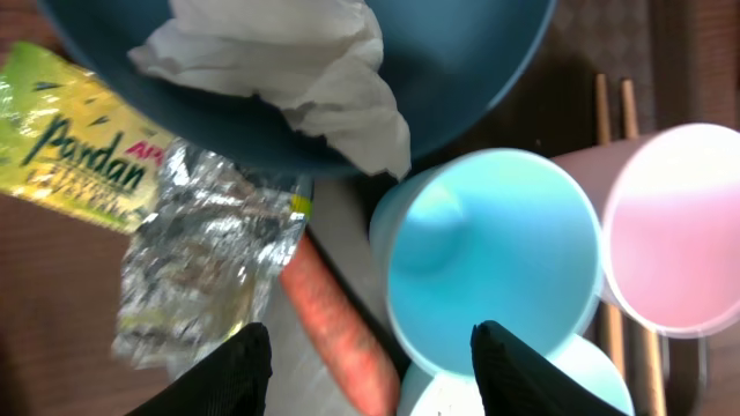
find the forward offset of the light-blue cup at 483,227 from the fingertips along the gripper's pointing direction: 91 mm
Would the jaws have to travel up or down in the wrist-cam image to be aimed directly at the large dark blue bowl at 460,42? up
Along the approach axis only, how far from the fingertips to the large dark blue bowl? 121 mm
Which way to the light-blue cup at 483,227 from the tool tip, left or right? right
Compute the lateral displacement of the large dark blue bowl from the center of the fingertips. 42 mm right
